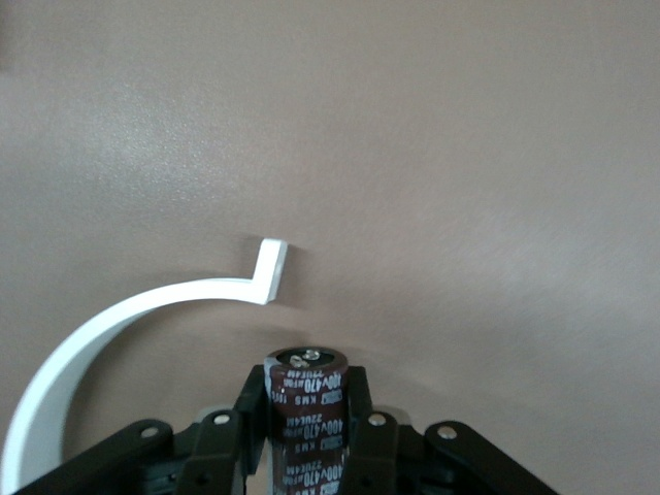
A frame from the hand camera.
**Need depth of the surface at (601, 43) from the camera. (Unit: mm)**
178 millimeters

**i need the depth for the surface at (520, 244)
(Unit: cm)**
18.1 centimeters

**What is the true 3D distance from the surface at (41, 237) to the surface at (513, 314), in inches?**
8.4 inches

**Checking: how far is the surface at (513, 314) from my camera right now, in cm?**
18.2 centimeters

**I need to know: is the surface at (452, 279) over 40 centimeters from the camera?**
no

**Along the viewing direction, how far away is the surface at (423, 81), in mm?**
177 millimeters

